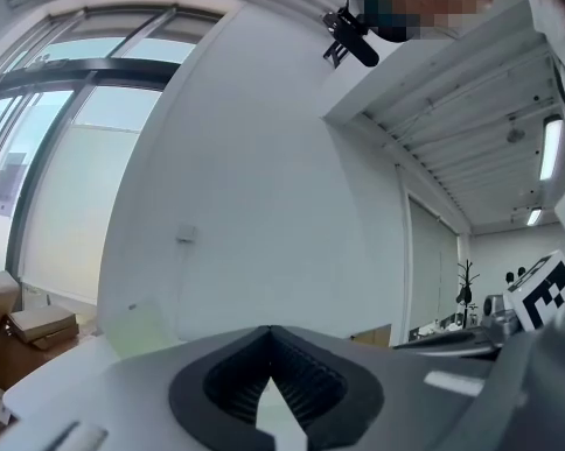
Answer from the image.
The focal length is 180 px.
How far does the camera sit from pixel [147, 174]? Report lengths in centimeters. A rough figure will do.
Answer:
about 72cm
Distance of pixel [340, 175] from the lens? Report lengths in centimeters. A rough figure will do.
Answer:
about 132cm
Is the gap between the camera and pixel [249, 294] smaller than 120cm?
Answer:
yes
